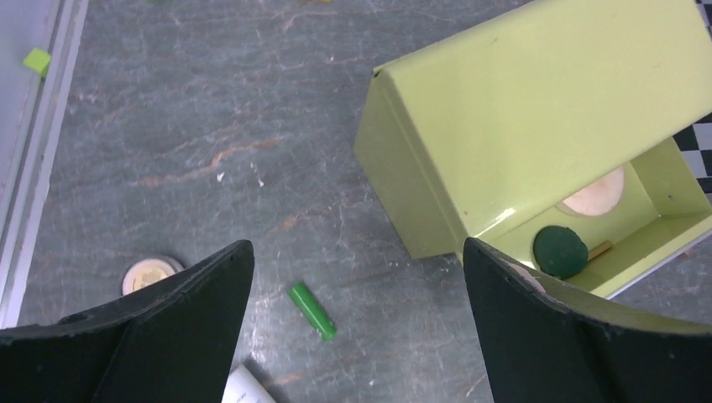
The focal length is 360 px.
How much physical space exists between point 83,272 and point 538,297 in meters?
0.457

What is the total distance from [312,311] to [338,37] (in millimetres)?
345

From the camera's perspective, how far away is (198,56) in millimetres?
448

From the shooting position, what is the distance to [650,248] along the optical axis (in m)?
0.331

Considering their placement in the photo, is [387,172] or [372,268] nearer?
[387,172]

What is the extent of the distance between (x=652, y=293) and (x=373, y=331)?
359mm

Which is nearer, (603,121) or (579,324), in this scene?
(579,324)

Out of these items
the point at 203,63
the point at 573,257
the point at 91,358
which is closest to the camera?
the point at 91,358

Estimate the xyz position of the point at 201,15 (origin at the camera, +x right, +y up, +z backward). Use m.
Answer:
(-0.205, 0.239, -0.459)

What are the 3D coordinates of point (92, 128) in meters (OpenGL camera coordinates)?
(-0.312, 0.087, -0.417)

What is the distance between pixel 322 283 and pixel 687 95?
37.9 cm

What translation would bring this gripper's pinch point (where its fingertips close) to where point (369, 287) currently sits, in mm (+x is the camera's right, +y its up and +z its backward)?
(10, -79, -268)

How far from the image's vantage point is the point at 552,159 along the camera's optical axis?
0.268 m

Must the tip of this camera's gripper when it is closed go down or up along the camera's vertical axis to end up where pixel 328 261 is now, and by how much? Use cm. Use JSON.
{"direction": "down", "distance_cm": 4.9}

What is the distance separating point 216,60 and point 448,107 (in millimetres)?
331

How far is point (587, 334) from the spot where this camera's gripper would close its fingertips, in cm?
9.2

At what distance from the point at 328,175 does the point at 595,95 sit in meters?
0.277

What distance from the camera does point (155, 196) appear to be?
0.410 metres

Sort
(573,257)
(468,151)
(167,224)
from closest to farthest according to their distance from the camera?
(468,151) → (573,257) → (167,224)

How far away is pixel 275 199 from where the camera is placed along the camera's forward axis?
42.5 centimetres

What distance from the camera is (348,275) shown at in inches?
16.41

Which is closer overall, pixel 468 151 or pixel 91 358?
pixel 91 358

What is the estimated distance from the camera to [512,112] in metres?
0.264

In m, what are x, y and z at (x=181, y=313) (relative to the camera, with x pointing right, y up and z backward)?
(-0.044, -0.027, -0.088)

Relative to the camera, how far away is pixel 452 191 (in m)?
0.252

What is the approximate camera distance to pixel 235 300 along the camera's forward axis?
0.126 meters

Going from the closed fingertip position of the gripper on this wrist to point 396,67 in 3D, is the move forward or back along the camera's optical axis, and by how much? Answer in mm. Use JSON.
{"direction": "forward", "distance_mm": 103}
